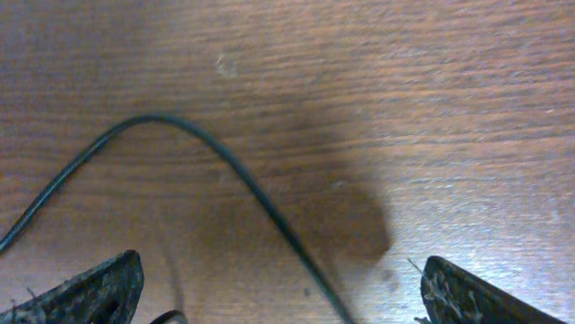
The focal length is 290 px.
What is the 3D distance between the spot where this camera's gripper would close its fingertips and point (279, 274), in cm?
2.4

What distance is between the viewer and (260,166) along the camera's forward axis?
11.8 centimetres

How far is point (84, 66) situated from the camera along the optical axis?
12.6 centimetres

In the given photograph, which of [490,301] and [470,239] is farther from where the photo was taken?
[470,239]

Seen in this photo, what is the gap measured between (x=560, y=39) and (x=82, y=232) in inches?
8.13

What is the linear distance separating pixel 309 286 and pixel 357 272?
2.0 cm

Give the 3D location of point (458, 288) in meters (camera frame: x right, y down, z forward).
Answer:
(0.046, 0.033, 0.076)

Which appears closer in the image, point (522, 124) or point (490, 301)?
point (490, 301)

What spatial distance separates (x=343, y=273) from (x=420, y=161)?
0.053m

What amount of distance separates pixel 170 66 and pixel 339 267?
10.8cm

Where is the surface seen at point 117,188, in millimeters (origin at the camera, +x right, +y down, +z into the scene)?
(-71, 12, 124)

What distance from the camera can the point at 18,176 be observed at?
0.419 feet

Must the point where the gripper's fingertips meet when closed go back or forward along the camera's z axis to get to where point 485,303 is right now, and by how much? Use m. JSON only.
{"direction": "back", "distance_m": 0.028}

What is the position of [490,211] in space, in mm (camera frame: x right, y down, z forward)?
(79, 19, 110)

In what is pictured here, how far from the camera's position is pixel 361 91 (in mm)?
115

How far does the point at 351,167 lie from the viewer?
0.378ft

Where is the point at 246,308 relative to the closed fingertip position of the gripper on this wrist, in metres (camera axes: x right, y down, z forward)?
(-0.015, 0.025, 0.023)

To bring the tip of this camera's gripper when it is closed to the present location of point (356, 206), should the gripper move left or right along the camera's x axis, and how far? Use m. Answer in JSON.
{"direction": "right", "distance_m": 0.028}

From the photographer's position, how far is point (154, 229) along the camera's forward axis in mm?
122

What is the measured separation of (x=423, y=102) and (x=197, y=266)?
0.368ft

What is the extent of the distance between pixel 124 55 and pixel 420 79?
0.404 ft

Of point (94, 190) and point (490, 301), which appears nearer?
point (490, 301)

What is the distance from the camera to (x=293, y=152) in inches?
4.62

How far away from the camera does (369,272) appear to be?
11.4 cm

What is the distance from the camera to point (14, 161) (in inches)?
5.04
